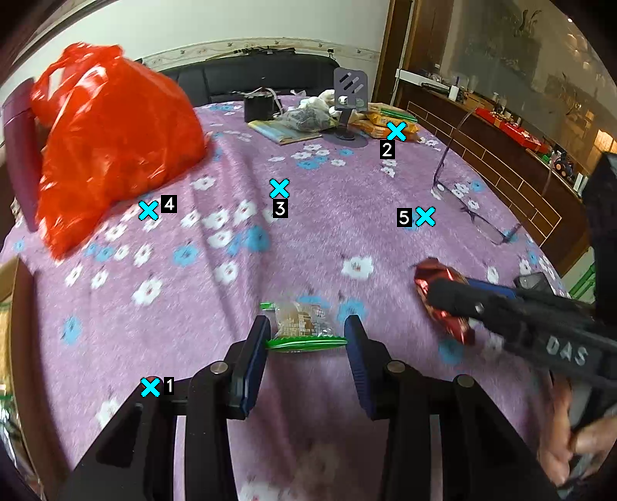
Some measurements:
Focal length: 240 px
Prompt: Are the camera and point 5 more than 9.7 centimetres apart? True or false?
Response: true

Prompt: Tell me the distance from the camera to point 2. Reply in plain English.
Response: The image puts point 2 at a depth of 36.7 centimetres.

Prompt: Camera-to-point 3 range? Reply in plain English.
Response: The range from the camera to point 3 is 24.1 centimetres.

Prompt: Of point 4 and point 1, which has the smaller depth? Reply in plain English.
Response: In the comparison between point 4 and point 1, the closer to the camera is point 1.

